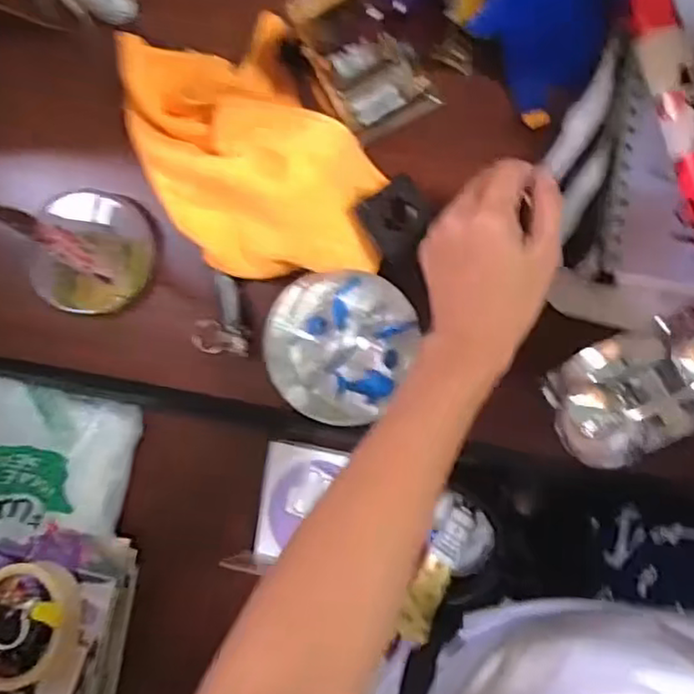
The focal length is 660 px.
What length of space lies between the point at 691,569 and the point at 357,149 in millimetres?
404

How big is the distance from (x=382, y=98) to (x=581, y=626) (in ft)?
1.195

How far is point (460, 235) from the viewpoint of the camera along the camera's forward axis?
14.33 inches

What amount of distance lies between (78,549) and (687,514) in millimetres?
536

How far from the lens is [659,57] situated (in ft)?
1.273

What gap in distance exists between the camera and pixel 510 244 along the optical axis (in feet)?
1.169

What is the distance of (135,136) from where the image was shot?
474 millimetres

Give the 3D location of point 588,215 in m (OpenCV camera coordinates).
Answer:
(0.165, -0.090, 0.428)

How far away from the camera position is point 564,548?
633mm

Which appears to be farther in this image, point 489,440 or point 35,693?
point 489,440

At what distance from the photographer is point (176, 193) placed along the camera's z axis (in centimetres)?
46.9

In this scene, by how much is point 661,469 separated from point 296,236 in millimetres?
417

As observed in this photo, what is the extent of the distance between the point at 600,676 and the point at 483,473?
0.307m

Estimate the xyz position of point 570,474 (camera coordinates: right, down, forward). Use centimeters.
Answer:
(22.2, 12.4, 64.4)

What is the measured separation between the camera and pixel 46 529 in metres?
0.584

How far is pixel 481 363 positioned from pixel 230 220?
211 mm

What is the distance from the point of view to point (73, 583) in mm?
590

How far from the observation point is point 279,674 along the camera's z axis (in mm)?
291

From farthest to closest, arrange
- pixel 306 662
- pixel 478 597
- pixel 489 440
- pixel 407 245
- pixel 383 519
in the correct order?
pixel 489 440 > pixel 478 597 > pixel 407 245 > pixel 383 519 > pixel 306 662

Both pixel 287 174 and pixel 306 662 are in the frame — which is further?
pixel 287 174

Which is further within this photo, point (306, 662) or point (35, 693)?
point (35, 693)

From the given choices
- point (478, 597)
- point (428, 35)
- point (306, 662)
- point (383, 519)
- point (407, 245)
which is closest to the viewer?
point (306, 662)

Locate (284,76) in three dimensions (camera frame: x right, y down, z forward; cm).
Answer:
(-4.5, -20.2, 47.8)
